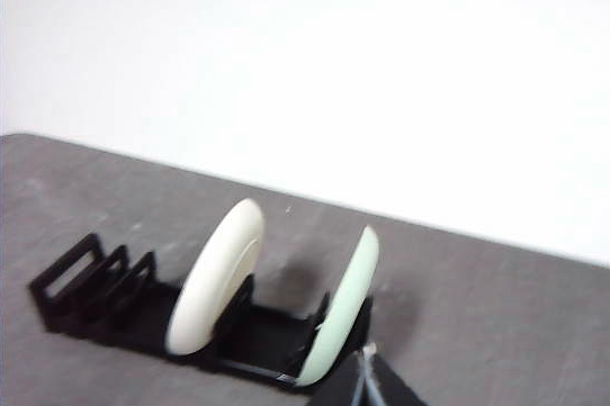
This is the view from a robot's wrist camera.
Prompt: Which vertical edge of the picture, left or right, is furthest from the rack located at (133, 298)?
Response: right

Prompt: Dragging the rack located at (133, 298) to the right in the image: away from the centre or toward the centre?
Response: toward the centre

